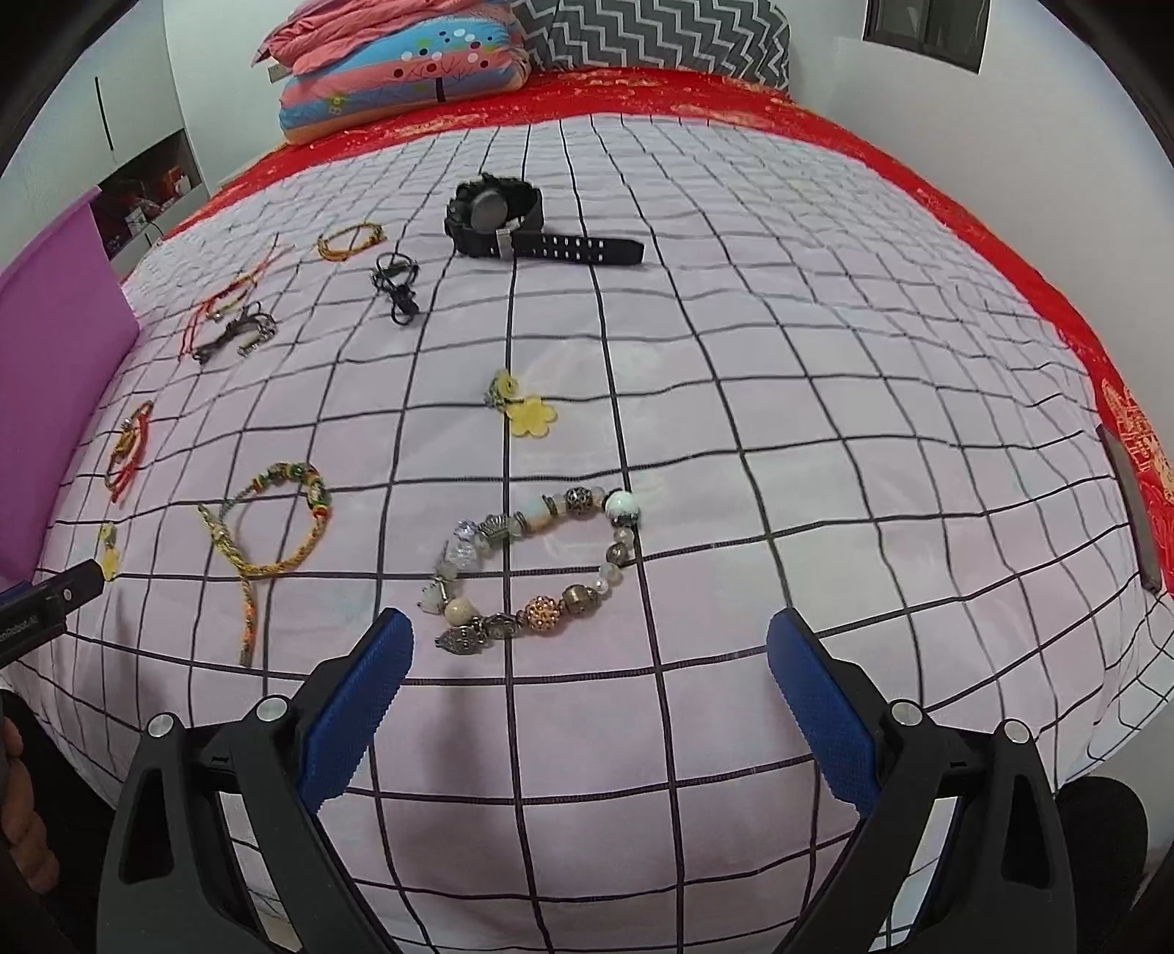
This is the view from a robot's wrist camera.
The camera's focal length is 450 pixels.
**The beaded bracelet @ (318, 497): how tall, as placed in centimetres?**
Around 1.6 cm.

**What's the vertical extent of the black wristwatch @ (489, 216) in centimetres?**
Around 3.6 cm.

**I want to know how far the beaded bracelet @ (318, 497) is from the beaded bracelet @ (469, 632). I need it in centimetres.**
Around 8.7 cm.

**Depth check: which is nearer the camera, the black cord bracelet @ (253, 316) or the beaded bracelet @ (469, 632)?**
The beaded bracelet.

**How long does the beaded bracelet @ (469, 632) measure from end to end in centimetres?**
Around 7.9 cm.

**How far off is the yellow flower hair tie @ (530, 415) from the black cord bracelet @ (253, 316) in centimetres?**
Around 25.2 cm.

